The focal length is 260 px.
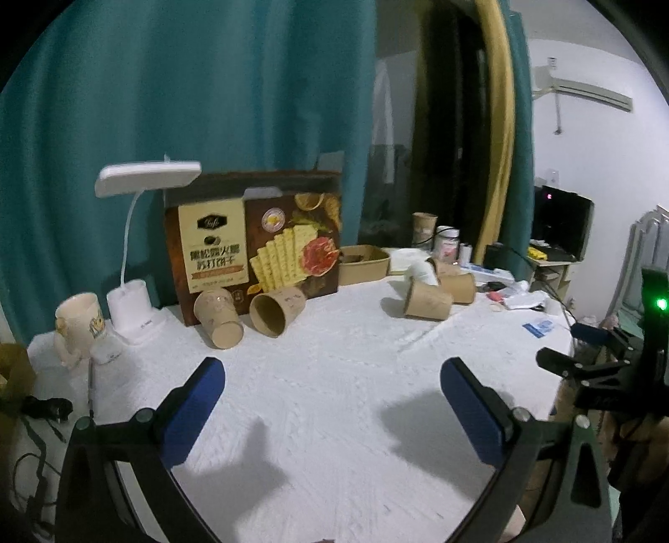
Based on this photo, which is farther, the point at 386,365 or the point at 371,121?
the point at 371,121

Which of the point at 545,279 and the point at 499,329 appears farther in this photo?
the point at 545,279

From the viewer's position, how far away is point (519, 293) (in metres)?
0.55

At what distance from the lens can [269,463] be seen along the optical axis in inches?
8.33

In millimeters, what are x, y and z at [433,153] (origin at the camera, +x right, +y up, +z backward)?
(540, 696, -1153)

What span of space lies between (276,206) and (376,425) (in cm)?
37.5

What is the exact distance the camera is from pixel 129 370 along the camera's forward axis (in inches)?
11.43

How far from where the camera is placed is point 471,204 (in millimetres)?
1089

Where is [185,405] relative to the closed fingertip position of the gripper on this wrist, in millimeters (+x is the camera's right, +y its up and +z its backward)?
(-51, -7, 58)

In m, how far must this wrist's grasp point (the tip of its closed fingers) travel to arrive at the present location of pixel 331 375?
0.23

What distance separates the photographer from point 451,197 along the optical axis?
1.14 meters

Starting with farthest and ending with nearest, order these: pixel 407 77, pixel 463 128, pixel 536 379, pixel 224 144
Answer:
pixel 407 77
pixel 463 128
pixel 224 144
pixel 536 379

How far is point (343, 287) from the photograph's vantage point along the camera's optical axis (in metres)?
0.60

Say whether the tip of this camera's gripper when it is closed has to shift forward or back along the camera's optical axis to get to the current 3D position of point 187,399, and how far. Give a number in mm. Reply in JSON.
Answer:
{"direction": "back", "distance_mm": 56}

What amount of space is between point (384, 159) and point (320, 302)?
117.4 cm

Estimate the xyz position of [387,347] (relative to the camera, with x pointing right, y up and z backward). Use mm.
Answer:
(91, -102, -403)

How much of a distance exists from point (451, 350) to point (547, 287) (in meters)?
1.32

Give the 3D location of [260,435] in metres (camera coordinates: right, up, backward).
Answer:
(-0.080, -0.168, -0.245)

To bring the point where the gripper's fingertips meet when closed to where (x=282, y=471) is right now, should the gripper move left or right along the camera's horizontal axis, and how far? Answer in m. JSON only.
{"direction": "left", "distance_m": 0.049}

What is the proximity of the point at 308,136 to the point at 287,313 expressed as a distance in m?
0.40

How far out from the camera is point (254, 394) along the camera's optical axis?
0.30m

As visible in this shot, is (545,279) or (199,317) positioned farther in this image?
(545,279)

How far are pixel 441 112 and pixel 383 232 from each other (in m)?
0.79

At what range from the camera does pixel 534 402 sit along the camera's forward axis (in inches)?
10.38

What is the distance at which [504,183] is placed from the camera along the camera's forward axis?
912 millimetres

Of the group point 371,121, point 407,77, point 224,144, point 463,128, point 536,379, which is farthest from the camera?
point 407,77

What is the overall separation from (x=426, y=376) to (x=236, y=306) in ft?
1.15
